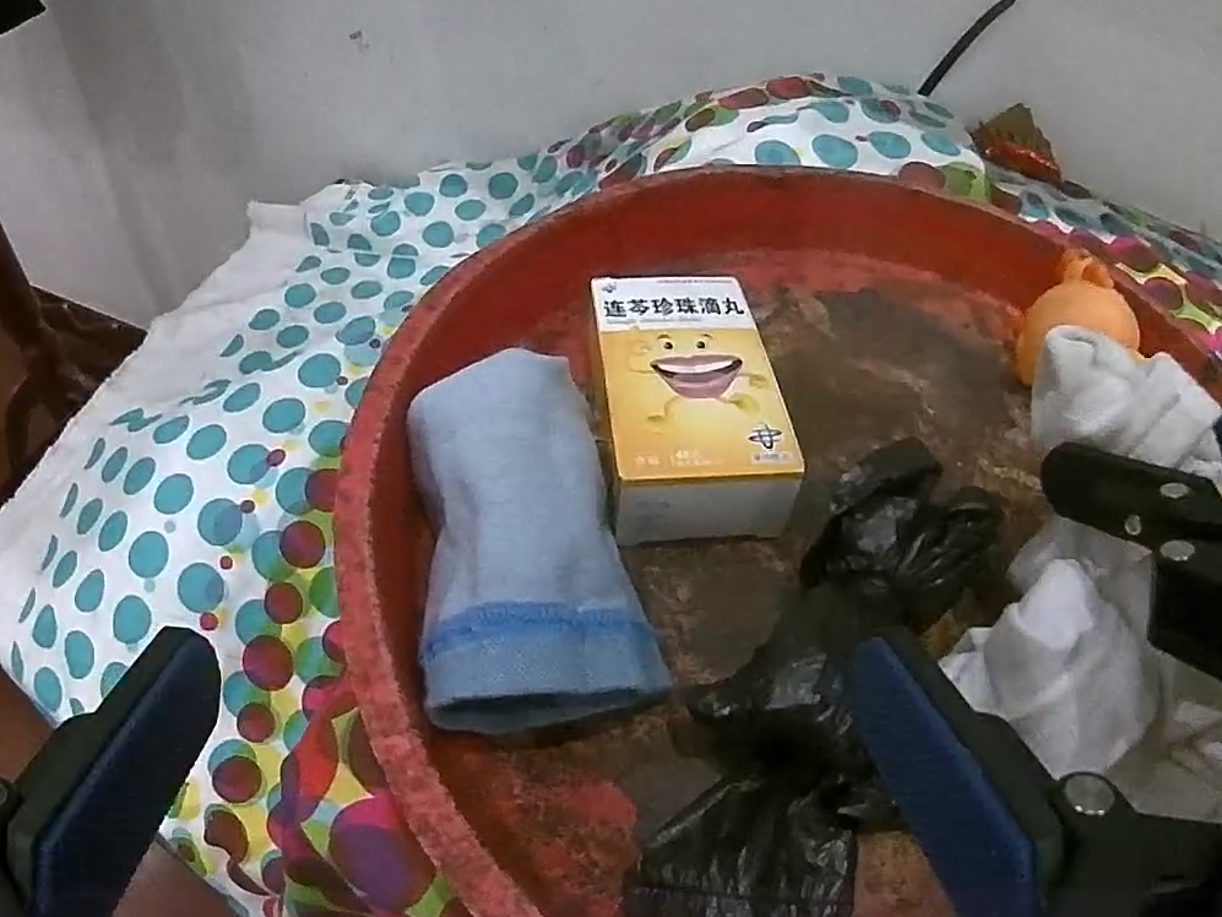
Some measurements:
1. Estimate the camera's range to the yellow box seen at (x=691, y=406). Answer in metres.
0.21 metres
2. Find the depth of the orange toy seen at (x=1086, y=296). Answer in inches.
8 inches
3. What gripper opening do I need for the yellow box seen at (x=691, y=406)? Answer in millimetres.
52 millimetres
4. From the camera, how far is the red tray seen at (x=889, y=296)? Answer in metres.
0.29 metres
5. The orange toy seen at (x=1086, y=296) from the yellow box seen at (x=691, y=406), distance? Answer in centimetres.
16 centimetres
